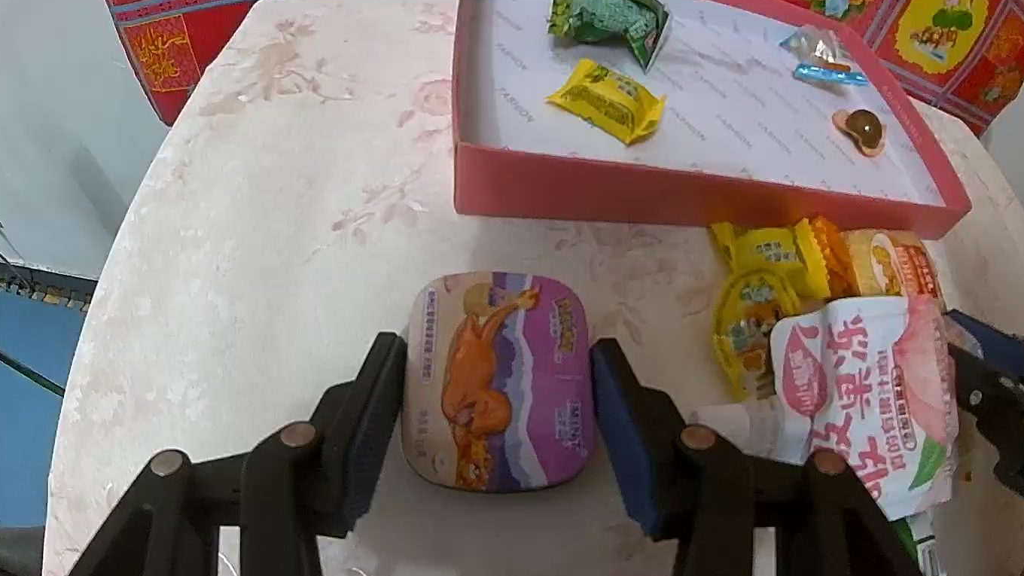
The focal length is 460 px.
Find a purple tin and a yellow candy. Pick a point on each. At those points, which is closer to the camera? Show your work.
Purple tin: pixel (502, 381), depth ≈ 10.5 cm
Yellow candy: pixel (608, 100), depth ≈ 17.5 cm
Compare the depths: 10.5 < 17.5
Closer to the camera: purple tin
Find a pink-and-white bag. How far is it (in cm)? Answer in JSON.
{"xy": [867, 392], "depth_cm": 9.4}
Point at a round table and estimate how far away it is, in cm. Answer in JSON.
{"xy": [250, 204], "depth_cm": 15.1}
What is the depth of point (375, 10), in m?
0.231
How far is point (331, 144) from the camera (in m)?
0.171
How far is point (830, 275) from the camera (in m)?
0.139
